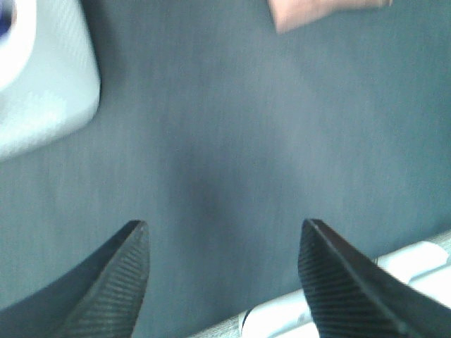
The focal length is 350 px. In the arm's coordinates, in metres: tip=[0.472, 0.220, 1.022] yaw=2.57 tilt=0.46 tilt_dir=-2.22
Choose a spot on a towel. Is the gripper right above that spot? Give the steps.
Towel: at (317, 10)
Going straight down, the gripper lands at: (210, 205)
Offset right in the picture ≈ 0.132 m
Offset up in the picture ≈ 0.246 m
Picture right, in the arm's axes = (cos(yaw), sin(yaw)) = (cos(2.57), sin(2.57)) = (-0.841, 0.541)
Picture up, in the arm's axes = (-sin(yaw), cos(yaw)) = (-0.541, -0.841)
Move = offset right · picture right + offset up · picture up = 0.132 · (-0.841, 0.541) + 0.246 · (-0.541, -0.841) = (-0.244, -0.135) m
New position = tip + move = (0.472, 0.220) + (-0.244, -0.135) = (0.228, 0.085) m
Distance to move = √((-0.244)² + (-0.135)²) = 0.279 m
Lined up (within 0.02 m)? 0.279 ≥ 0.02, so no
